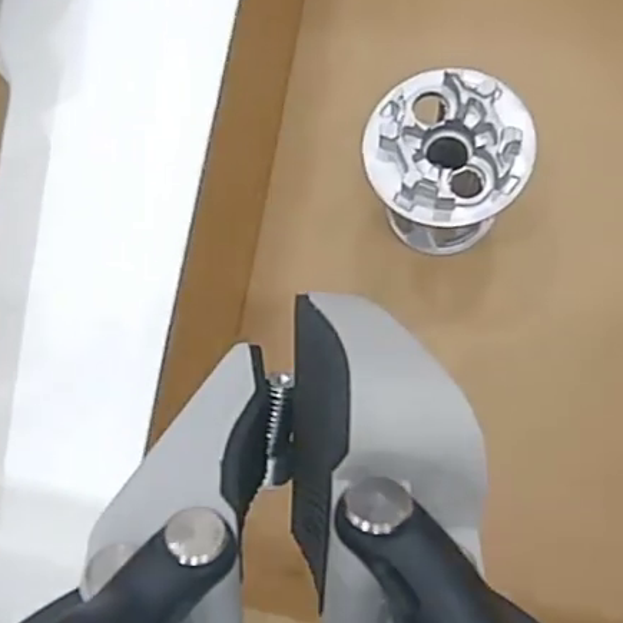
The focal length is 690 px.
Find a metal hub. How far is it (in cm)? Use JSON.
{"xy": [451, 142], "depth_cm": 24.6}
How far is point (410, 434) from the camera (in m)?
0.097
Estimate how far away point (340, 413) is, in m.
0.102
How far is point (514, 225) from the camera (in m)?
0.300
